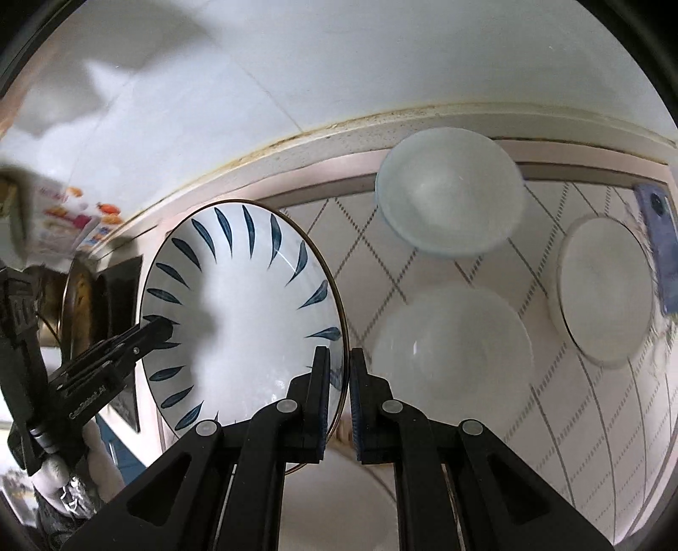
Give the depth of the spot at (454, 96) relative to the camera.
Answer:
18.5 cm.
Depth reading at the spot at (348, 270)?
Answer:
26.4 cm.
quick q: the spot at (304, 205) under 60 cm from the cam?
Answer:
Yes.
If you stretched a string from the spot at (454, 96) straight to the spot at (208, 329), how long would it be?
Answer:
29.7 cm.
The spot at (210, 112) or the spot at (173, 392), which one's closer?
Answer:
The spot at (173, 392).
